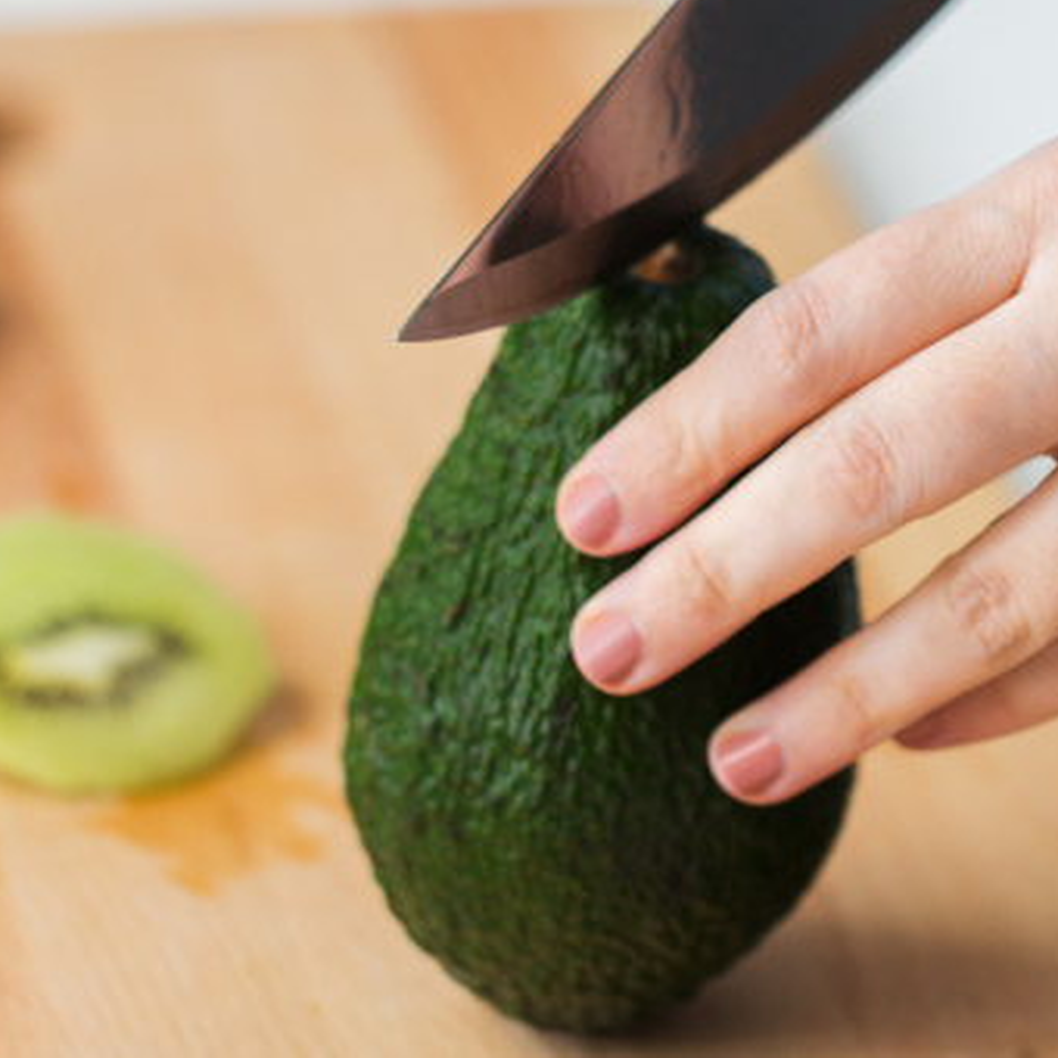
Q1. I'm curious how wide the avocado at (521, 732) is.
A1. 74 millimeters.

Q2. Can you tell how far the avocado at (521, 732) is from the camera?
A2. 570 millimeters.

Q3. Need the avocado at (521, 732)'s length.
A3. 105 millimeters.

